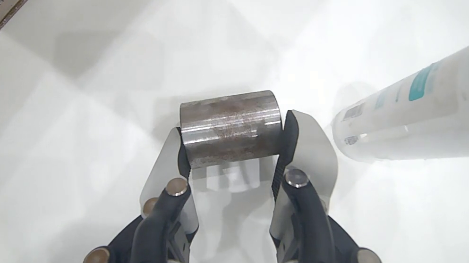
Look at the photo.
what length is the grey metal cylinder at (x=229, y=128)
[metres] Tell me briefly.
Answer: The longest visible dimension of the grey metal cylinder at (x=229, y=128) is 0.048 m.
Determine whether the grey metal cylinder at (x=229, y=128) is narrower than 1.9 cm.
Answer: No
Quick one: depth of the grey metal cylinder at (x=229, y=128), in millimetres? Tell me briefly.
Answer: In camera coordinates, the grey metal cylinder at (x=229, y=128) has a depth of 109 mm.
